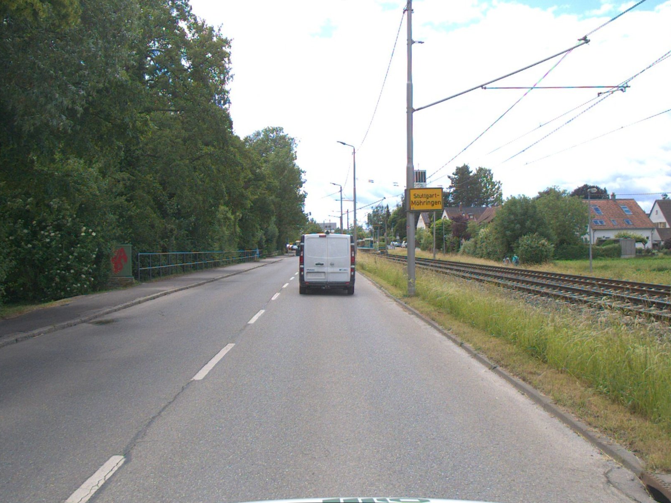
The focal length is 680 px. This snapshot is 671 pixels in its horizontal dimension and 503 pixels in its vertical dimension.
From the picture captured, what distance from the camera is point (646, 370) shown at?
6.19 m

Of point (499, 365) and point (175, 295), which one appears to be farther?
point (175, 295)

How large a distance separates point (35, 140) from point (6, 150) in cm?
92

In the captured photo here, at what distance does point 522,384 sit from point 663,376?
191 centimetres

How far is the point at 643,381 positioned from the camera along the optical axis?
6.05 metres

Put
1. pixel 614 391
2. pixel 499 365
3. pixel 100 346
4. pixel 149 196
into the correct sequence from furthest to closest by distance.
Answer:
1. pixel 149 196
2. pixel 100 346
3. pixel 499 365
4. pixel 614 391

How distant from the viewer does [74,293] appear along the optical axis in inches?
982

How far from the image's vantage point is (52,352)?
34.0 ft

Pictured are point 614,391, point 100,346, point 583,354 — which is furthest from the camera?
point 100,346

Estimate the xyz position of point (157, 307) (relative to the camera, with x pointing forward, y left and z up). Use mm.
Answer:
(18003, 4714, -1421)

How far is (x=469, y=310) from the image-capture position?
12950 mm

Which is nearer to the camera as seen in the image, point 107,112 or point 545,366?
point 545,366

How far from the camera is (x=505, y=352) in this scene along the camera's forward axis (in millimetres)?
9107

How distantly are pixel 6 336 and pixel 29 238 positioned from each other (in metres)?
13.6

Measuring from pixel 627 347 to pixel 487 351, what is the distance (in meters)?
3.07

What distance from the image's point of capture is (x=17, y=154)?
47.4 ft

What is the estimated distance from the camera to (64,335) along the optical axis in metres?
12.5

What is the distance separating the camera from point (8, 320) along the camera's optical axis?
50.8 feet

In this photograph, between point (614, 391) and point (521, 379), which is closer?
point (614, 391)

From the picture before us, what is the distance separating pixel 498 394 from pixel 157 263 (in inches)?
1118

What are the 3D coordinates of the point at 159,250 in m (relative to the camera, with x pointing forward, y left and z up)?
(33.44, 8.66, 0.07)

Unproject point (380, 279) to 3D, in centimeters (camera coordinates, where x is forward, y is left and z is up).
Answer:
(3016, -199, -120)

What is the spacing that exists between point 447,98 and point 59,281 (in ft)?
49.1
